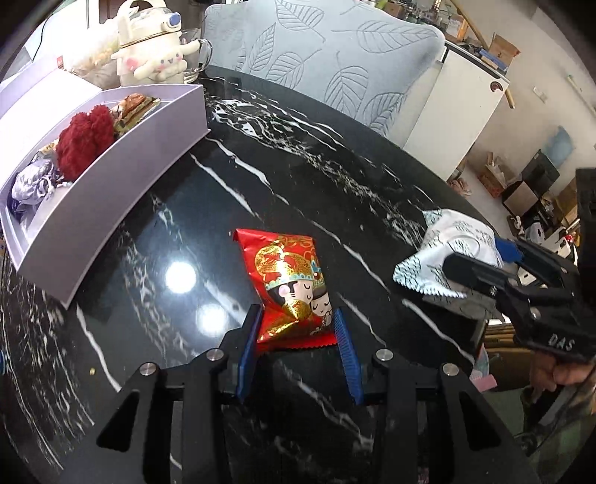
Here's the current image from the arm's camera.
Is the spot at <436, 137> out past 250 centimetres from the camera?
No.
